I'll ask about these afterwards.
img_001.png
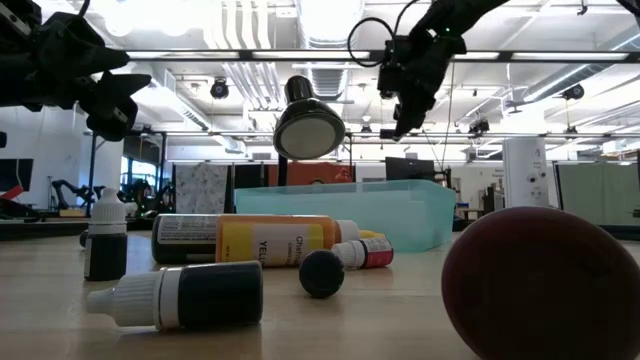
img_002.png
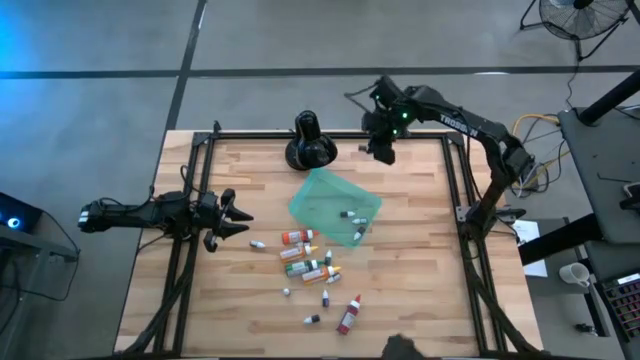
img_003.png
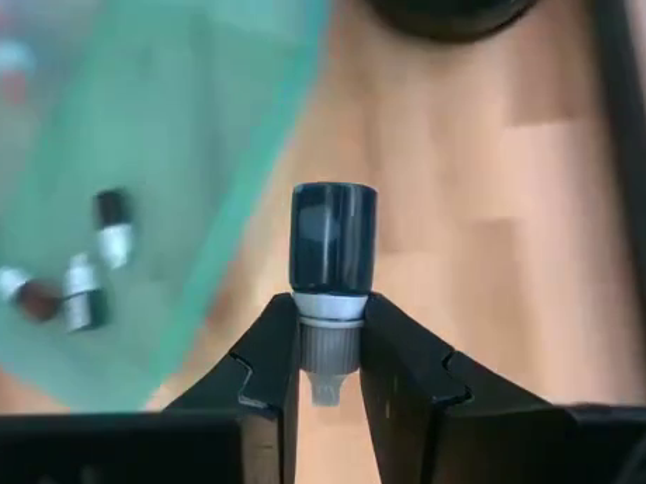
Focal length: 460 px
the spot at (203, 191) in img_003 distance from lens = 295 millimeters
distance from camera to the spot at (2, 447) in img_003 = 34 millimeters
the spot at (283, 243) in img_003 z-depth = 287 millimeters
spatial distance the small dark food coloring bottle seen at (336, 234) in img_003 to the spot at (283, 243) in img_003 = 190 millimeters
